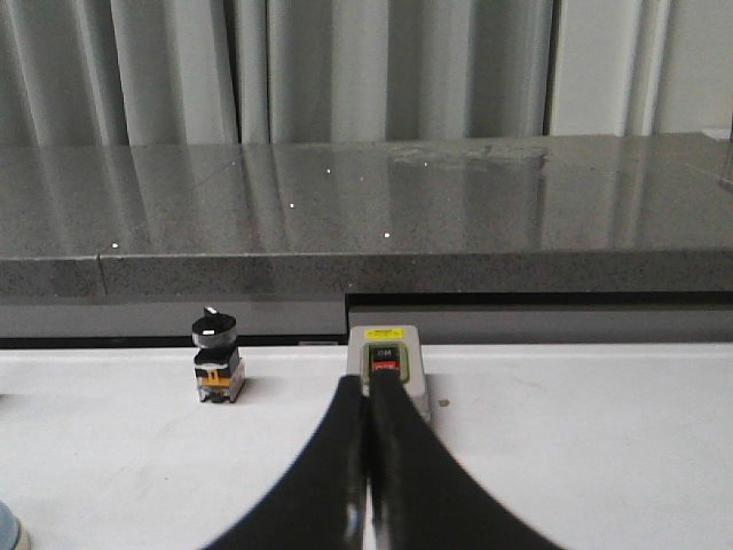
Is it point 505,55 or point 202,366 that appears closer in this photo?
point 202,366

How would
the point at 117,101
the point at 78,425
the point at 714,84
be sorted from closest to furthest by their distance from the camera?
the point at 78,425 < the point at 714,84 < the point at 117,101

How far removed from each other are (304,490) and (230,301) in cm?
47.5

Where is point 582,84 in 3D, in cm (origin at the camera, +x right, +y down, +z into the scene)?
(39.5, -32.0, 102.4)

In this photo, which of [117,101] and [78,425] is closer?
[78,425]

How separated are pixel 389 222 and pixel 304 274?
12.2cm

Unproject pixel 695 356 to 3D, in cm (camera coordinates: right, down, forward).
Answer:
(29.9, 8.6, 51.2)

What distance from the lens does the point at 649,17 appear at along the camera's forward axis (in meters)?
0.965

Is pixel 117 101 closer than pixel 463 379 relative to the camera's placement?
No

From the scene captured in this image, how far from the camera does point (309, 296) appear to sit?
0.532m

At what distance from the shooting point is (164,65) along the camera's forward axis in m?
1.079

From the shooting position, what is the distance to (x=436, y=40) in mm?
1059

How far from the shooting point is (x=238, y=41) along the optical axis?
1032 mm

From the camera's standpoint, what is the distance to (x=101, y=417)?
17.71 inches

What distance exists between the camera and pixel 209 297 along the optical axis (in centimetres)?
53.0

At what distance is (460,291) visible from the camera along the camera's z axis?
0.509 meters

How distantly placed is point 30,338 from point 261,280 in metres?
0.248

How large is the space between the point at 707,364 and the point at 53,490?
526mm

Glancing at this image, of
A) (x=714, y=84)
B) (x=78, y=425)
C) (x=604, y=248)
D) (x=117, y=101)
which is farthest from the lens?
(x=117, y=101)

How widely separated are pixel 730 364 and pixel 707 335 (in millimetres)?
38

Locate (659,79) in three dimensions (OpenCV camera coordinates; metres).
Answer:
(0.517, -0.318, 0.993)

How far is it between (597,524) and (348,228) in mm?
339

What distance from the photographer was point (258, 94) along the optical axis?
1.056 metres
